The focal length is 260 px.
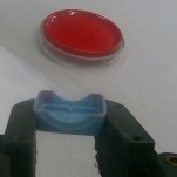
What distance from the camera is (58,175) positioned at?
14.7 centimetres

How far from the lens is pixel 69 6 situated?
1.014 ft

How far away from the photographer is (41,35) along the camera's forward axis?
234 mm

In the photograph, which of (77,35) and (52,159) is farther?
(77,35)

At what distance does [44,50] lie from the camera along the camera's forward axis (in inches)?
9.20

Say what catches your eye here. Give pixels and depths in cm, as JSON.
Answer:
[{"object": "blue cap", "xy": [68, 113], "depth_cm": 8.0}]

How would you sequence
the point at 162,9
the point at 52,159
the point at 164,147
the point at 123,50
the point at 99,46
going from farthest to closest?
the point at 162,9, the point at 123,50, the point at 99,46, the point at 164,147, the point at 52,159

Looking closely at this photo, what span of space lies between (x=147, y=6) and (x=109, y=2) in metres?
0.05

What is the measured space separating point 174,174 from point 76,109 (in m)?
0.03

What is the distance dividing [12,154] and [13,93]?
0.13m

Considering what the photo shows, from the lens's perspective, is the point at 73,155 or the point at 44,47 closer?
the point at 73,155

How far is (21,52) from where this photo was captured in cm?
22.4

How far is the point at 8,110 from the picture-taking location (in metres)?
0.17

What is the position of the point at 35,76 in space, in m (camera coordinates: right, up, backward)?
(-0.043, 0.010, -0.203)

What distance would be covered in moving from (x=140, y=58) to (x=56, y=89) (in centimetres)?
9.9

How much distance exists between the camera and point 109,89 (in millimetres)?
215

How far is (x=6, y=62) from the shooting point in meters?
0.21

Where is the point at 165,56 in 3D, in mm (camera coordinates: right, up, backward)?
(74, 31, -270)
